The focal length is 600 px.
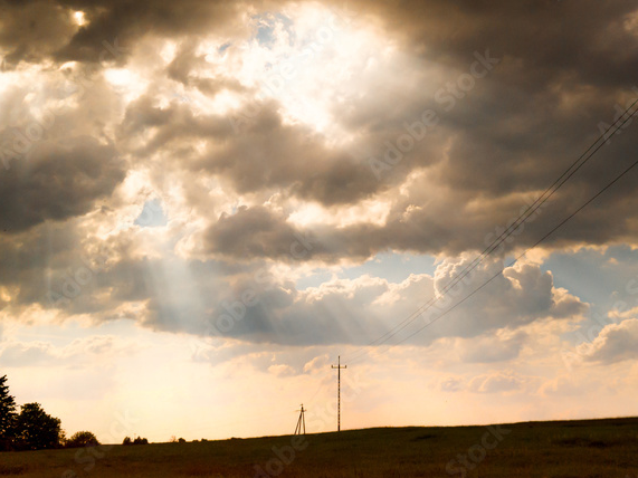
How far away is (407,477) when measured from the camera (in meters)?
17.2

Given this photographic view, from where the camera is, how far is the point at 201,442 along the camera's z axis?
70.6 metres

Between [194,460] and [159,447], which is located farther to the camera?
[159,447]

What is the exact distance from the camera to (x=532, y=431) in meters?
38.2

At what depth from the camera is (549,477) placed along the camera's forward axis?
603 inches

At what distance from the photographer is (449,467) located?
19908 millimetres

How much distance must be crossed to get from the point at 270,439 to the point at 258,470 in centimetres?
4502

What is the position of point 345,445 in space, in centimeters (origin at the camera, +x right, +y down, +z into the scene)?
(201, 1482, 4282)

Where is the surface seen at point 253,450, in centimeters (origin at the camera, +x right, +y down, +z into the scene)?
(-461, 1517, 4310)

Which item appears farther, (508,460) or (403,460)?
(403,460)

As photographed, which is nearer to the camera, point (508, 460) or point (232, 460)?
point (508, 460)

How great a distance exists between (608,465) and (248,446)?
128ft

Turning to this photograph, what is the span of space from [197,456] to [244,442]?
23.6 m

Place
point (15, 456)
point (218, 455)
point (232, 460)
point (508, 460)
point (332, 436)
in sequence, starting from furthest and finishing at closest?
1. point (332, 436)
2. point (15, 456)
3. point (218, 455)
4. point (232, 460)
5. point (508, 460)

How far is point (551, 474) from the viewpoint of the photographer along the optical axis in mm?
16243

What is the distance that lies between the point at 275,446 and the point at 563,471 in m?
35.9

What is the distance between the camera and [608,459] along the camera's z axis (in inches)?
790

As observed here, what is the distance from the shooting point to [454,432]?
4770 cm

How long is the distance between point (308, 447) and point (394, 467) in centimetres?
2512

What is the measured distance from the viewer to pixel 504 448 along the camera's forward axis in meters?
27.0

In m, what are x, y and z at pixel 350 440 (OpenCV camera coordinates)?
(2.66, 16.54, 48.81)

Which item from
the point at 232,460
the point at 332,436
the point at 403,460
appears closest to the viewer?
the point at 403,460

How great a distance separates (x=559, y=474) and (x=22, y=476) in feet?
75.1
